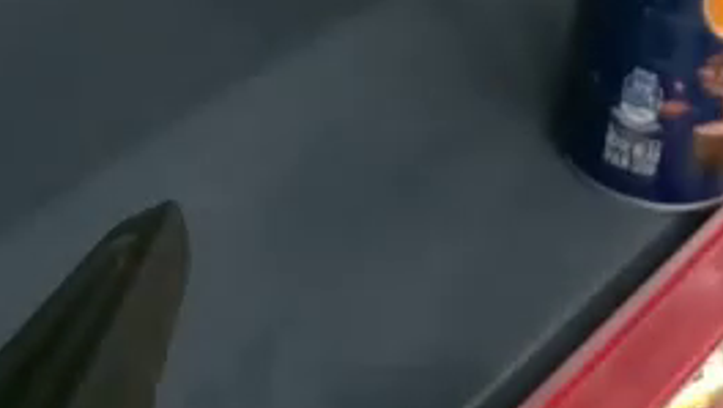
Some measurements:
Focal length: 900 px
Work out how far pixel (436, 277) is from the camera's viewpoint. 0.253 meters.
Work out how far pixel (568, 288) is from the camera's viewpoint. 0.247 meters.
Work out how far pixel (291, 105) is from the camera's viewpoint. 0.301 meters.
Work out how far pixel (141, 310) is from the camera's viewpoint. 0.111 meters.
